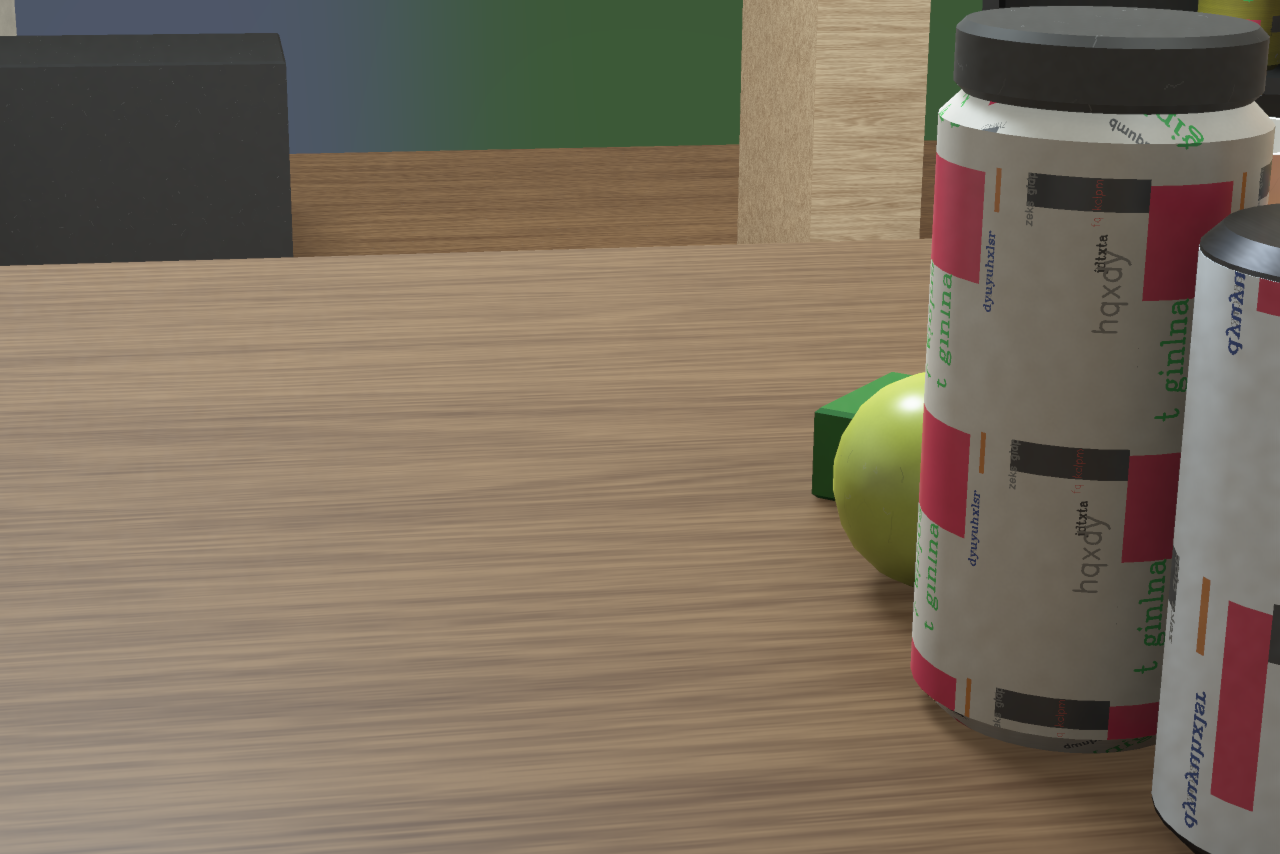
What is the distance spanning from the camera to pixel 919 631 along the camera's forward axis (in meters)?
0.480

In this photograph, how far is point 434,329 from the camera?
81.1 centimetres

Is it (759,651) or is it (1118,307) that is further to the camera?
(759,651)

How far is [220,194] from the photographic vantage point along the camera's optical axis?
3405 millimetres

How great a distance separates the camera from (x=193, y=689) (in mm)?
491

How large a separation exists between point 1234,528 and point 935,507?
0.086 metres

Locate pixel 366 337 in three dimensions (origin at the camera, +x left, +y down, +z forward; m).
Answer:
(0.102, -0.033, 0.799)

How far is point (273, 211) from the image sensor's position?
3428 millimetres

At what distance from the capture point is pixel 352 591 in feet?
1.807

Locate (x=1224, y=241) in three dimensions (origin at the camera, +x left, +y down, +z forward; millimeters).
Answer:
(-107, -34, 392)

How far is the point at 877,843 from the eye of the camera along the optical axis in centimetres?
42.3

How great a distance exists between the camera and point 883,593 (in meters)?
0.553

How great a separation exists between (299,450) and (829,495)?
16.6cm

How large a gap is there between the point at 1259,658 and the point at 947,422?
91 mm

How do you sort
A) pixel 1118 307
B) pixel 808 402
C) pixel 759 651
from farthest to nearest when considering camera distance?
1. pixel 808 402
2. pixel 759 651
3. pixel 1118 307

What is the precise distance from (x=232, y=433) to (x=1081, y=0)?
1.640m

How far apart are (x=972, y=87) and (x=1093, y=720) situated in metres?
0.135

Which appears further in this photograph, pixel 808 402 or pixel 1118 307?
pixel 808 402

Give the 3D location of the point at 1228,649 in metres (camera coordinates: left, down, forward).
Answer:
(-0.109, 0.041, 0.399)

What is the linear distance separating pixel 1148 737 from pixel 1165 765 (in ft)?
0.123

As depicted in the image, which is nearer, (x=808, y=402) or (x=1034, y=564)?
(x=1034, y=564)

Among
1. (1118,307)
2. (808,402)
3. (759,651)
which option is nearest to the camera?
(1118,307)

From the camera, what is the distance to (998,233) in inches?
17.13
